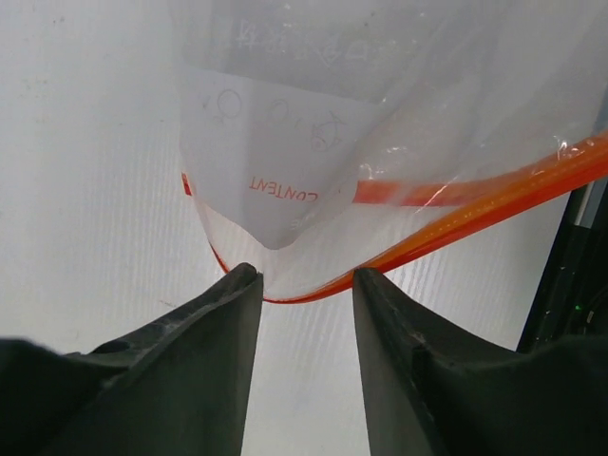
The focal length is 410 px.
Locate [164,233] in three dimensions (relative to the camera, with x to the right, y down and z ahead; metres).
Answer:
(-0.083, 0.003, 0.247)

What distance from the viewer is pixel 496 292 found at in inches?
9.55

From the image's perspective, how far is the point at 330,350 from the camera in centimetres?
25.7

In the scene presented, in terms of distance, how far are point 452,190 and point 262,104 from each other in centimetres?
11.4

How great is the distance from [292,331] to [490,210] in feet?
0.445

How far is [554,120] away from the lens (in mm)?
211

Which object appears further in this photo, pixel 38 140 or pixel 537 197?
pixel 38 140

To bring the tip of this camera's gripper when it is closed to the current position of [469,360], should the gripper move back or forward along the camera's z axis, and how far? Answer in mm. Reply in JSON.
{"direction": "back", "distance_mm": 84}

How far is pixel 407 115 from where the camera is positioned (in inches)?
8.57

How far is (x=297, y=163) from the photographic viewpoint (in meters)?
0.225

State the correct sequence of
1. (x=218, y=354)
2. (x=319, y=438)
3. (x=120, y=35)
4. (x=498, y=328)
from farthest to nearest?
(x=319, y=438) > (x=498, y=328) > (x=120, y=35) > (x=218, y=354)

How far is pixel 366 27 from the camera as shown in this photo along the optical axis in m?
0.207

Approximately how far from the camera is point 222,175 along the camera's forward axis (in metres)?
0.231

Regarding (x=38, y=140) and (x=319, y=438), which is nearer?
(x=38, y=140)

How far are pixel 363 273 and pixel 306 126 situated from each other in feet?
0.349

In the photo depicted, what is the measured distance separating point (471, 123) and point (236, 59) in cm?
12.9

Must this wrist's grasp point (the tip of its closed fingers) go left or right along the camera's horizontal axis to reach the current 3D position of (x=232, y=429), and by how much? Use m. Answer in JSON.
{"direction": "left", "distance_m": 0.022}

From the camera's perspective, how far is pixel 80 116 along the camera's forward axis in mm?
235

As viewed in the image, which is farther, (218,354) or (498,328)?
(498,328)

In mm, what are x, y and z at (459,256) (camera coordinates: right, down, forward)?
(92, 17, 239)

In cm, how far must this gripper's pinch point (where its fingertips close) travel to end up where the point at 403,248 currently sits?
10.1

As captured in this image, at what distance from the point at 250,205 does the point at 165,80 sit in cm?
8.4

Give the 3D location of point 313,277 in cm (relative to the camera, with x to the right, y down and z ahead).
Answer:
(0.6, 3.0, 24.5)

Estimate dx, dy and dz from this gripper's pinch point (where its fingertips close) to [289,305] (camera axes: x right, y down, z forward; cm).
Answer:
(-1.0, 3.0, 10.3)

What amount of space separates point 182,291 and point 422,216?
0.151 m

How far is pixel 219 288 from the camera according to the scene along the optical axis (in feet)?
0.397

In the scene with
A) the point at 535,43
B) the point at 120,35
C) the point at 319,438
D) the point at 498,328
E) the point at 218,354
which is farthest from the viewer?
the point at 319,438
